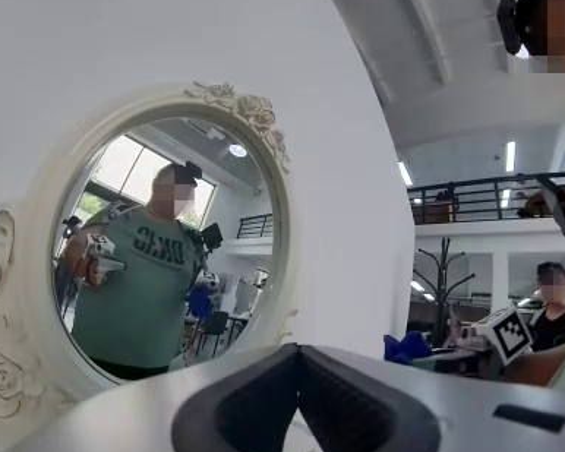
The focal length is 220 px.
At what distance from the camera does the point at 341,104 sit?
0.881 m

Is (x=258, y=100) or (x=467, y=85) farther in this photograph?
(x=467, y=85)

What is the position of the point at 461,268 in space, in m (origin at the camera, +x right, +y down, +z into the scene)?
(3.112, 0.717, 3.111)

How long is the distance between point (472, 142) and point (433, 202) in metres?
2.361

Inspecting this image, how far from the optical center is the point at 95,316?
0.913 feet

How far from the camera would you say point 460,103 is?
3.770 m

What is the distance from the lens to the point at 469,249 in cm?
270.8

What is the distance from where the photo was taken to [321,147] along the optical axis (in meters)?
0.717

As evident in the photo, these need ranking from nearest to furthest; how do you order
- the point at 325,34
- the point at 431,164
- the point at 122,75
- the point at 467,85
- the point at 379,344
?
the point at 122,75, the point at 325,34, the point at 379,344, the point at 467,85, the point at 431,164

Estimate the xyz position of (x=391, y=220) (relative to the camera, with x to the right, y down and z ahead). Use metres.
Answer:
(0.664, -0.040, 1.252)

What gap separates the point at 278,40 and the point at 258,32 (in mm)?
93

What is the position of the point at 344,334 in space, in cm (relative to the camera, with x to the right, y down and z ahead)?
(22.9, 40.4, 74.5)

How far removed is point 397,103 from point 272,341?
5.879 m

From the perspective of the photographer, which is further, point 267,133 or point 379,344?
point 379,344

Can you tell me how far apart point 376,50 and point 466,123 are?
2630 millimetres

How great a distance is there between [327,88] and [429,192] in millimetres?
4056

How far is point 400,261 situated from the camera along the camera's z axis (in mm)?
1359

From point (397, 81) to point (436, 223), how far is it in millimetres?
3457

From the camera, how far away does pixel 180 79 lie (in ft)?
1.265

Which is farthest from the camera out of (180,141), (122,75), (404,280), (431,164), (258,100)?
(431,164)

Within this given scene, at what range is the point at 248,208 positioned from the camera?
0.541m

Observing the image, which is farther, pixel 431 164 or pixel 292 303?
pixel 431 164

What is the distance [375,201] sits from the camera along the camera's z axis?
41.93 inches
